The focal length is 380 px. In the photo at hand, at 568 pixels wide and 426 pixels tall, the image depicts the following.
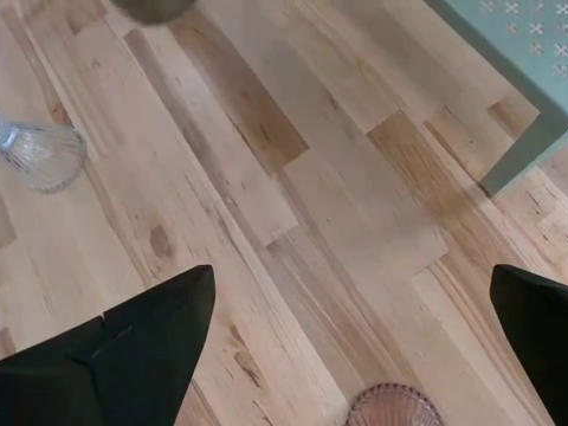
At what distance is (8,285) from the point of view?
1.238 feet

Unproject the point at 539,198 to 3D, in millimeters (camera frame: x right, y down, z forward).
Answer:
(196, -11, 274)

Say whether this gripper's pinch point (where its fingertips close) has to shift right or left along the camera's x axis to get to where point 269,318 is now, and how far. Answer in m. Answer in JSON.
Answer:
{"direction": "left", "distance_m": 0.033}

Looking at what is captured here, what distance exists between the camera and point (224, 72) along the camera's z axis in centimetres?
37.7

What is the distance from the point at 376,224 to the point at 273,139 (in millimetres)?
120

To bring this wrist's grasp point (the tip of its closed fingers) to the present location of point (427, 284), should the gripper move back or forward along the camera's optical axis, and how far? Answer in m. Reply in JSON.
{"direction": "forward", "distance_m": 0.173}

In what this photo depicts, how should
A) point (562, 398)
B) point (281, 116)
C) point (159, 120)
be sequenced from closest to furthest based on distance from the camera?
point (562, 398)
point (281, 116)
point (159, 120)

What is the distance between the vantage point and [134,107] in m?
0.394

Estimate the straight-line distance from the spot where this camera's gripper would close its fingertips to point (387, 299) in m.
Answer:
0.193

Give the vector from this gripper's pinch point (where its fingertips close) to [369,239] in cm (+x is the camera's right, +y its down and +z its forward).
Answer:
(4.7, 0.3, 19.3)

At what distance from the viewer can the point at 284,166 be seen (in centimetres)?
33.5

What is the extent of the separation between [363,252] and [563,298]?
224mm

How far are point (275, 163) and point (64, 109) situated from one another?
0.784 feet

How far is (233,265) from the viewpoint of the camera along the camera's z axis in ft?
1.065

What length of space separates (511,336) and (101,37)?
18.71 inches

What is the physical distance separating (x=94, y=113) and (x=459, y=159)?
1.160ft

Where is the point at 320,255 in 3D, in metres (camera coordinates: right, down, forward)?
(0.030, 0.034, 0.308)

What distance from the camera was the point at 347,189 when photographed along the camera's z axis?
0.315 m

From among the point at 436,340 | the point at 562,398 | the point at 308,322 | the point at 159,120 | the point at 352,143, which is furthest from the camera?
the point at 159,120

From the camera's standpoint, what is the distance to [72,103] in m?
0.415

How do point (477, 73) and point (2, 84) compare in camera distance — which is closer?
point (477, 73)

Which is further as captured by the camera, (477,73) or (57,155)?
(57,155)

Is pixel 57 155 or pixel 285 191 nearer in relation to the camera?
pixel 285 191

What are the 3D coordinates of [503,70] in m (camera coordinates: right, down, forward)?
(0.106, -0.069, 0.175)

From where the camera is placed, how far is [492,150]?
292 mm

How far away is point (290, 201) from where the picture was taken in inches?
12.82

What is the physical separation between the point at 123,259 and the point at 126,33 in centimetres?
24.2
